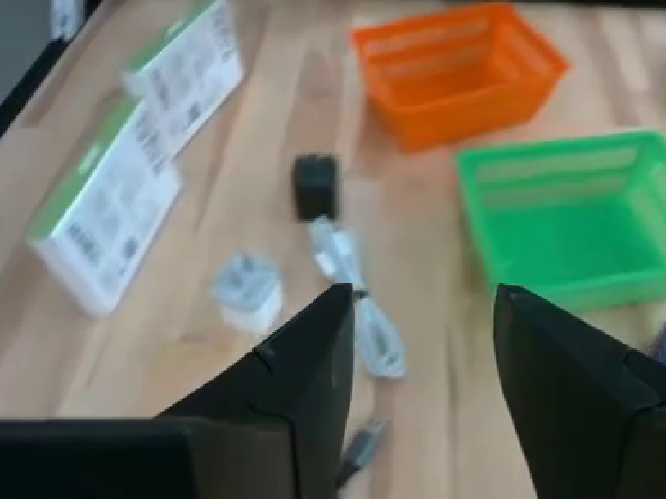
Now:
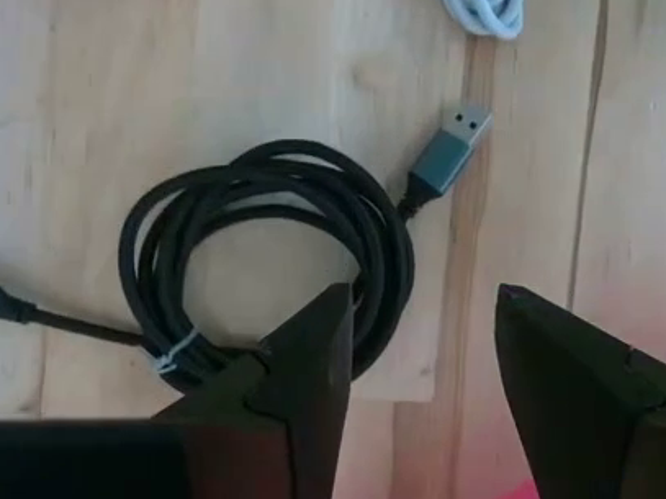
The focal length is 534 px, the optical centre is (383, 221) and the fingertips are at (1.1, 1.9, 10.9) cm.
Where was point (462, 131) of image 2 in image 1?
[372, 427]
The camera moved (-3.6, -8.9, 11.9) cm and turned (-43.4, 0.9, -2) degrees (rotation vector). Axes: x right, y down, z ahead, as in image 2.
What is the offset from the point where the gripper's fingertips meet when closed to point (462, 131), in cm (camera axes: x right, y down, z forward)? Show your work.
In image 1: (372, 427)
Lens distortion: small
With the camera's turn undone = (372, 427) rotated by (43.4, -0.9, 2) degrees = (363, 1)
Parallax in y = 1 - 131 = -130 px
Pixels from centre = 1 - 221 = -220 px
Depth = (focal length × move down - pixels from centre × move ahead) / parallax = (534 × (-8.9) - (-220) × 11.9) / (-130) = (-4752.6 - (-2618)) / (-130) = -2134.6 / (-130) = 16.4 cm
Right of the camera = (x - centre x) × depth / focal length = (462 - 383) × 16.4 / 534 = 2.4 cm
Down from the camera = (y - centre y) × depth / focal length = (131 - 221) × 16.4 / 534 = -2.8 cm
From the fingertips = (right, down, depth) - fingertips = (2.4, -2.8, 16.4) - (1.1, 1.9, 10.9) = (1.3, -4.7, 5.5) cm
If I closed now, would that point be between the fingertips? no
